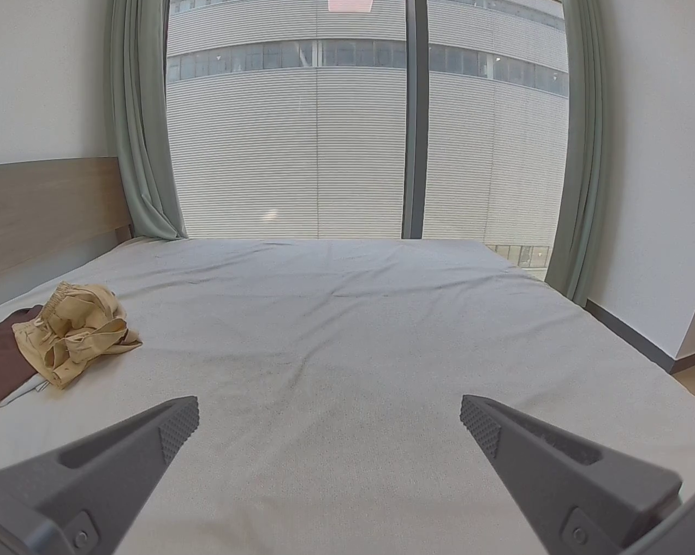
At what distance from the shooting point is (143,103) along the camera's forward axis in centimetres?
106.1

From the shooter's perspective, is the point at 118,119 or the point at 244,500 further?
the point at 118,119

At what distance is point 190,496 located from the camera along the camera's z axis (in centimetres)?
27.1

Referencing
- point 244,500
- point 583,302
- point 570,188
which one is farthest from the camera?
point 583,302

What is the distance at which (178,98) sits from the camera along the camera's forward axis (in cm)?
121.3

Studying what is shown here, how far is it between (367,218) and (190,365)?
4.154 ft

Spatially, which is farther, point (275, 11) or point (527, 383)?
point (275, 11)

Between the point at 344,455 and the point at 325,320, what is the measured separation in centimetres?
36.3

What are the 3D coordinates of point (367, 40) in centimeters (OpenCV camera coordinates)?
(12.9, -126.4, 121.1)

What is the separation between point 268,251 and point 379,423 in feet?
3.144

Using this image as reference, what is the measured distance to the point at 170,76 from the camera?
3.805ft

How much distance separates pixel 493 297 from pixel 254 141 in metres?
1.348

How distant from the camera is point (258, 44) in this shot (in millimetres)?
1165

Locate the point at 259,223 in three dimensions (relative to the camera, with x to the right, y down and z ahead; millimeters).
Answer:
(-497, -305, 1526)

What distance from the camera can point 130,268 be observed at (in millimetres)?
929

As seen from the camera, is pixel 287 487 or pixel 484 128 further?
pixel 484 128

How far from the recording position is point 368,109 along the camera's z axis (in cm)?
135.7

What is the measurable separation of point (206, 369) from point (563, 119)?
2.062m

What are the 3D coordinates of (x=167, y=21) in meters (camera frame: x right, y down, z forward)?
(-1.001, -1.441, 1.023)

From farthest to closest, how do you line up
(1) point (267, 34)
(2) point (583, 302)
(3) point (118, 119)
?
(2) point (583, 302)
(1) point (267, 34)
(3) point (118, 119)

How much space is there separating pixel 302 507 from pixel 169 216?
152.4cm

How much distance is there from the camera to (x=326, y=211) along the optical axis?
1543 mm

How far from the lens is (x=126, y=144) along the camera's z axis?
1.109 meters
